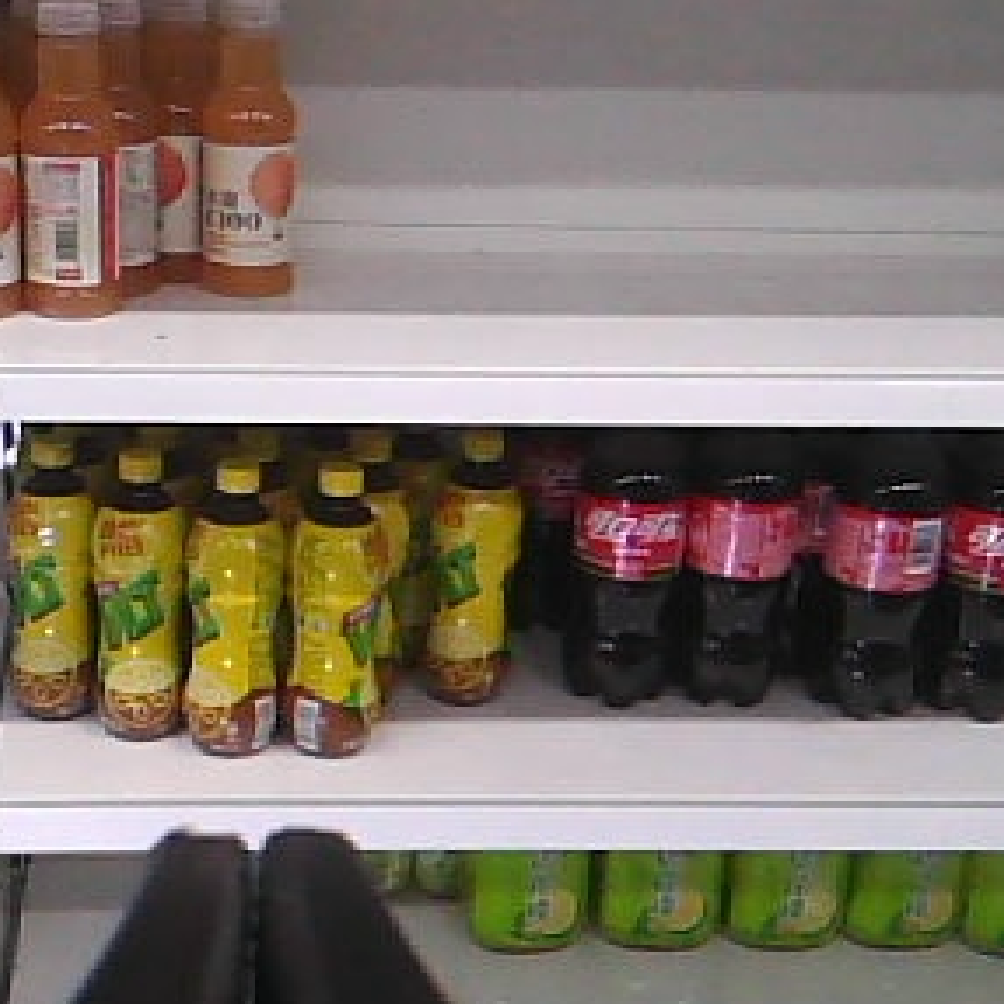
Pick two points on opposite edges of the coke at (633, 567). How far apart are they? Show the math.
True span ≈ 6.8 cm
Edge pixels: (578, 562), (676, 572)
Apparent span = √((676 - 578)² + (572 - 562)²) = 99 px
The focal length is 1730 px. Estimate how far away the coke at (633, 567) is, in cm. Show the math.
Distance from the camera = focal length × true span / apparent span = 1730 × 6.8 / 99 = 118.8 cm
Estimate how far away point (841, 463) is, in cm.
123.6
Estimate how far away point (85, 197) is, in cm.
109.4
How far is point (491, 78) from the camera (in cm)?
131.0
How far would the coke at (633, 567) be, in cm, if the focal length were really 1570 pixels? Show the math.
Distance from the camera = focal length × true span / apparent span = 1570 × 6.8 / 99 = 107.8 cm
